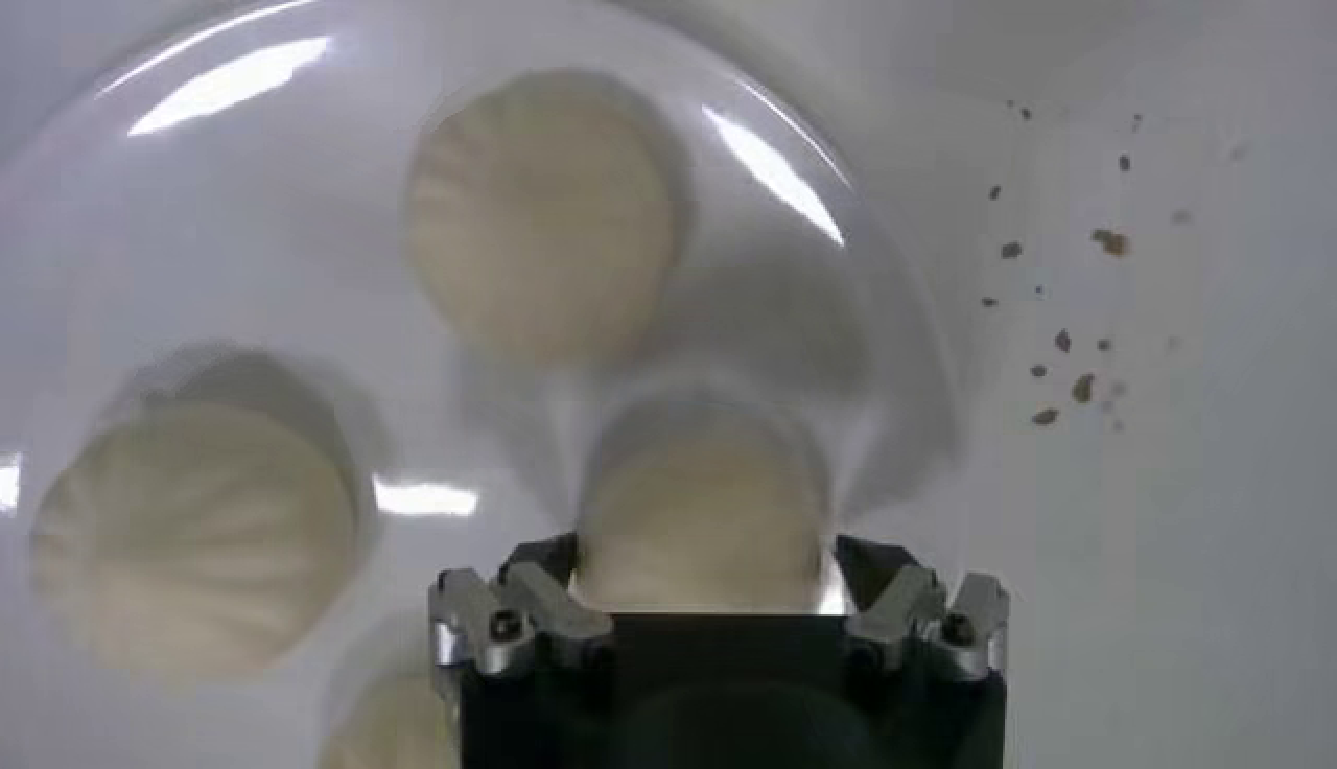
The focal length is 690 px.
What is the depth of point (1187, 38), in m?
0.255
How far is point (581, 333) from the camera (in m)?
0.230
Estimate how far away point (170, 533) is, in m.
0.212
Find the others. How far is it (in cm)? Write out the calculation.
Pixel: (195, 533)
Endpoints: (87, 648), (298, 437)
Span in pixels = √((298 − 87)² + (648 − 437)²) = 298 px
Physical span ≈ 9.3 cm
Depth = focal length × physical span ÷ span in pixels = 690 × 9.3 ÷ 298 = 21.5 cm
